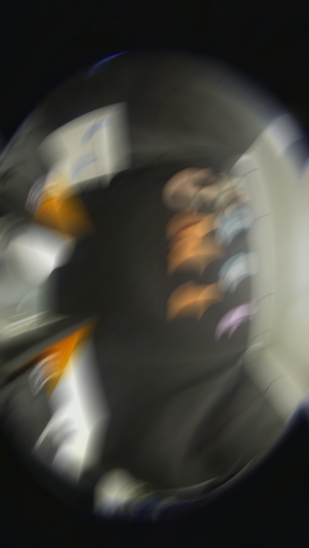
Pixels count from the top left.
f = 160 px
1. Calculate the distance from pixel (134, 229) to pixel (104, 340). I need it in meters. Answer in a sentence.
The distance is about 0.95 metres.
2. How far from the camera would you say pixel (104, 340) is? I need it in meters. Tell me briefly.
1.10 metres, roughly.
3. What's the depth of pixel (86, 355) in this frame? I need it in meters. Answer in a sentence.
The camera is 1.06 metres from pixel (86, 355).
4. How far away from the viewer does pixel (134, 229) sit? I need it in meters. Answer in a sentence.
It's 1.21 metres away.
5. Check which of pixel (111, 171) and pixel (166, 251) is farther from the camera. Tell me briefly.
Probably pixel (166, 251).
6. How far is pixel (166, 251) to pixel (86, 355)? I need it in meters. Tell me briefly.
Around 1.16 metres, point to point.
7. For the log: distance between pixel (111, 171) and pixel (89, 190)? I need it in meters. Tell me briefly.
0.86 metres or so.
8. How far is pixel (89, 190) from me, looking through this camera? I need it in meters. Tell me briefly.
Somewhere near 1.27 metres.
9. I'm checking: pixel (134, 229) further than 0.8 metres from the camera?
Yes
